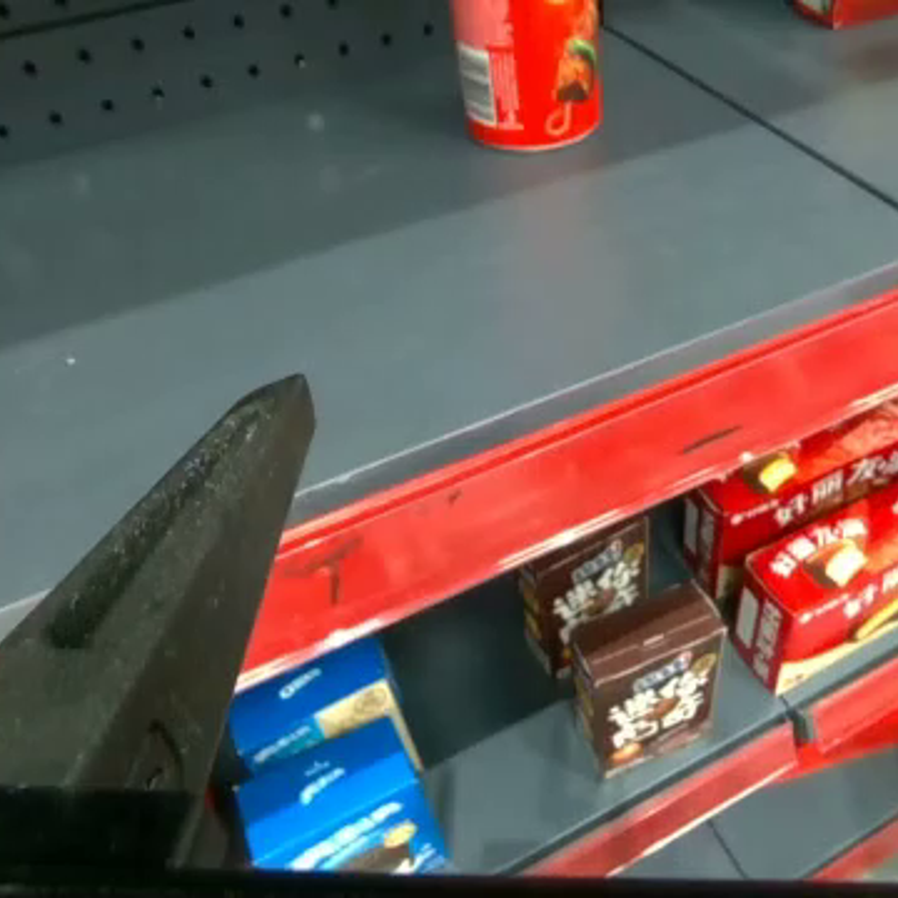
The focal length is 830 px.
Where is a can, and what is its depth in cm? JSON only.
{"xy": [527, 38], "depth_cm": 34.6}
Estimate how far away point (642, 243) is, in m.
0.333
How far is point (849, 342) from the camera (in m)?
0.306
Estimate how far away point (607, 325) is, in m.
0.297
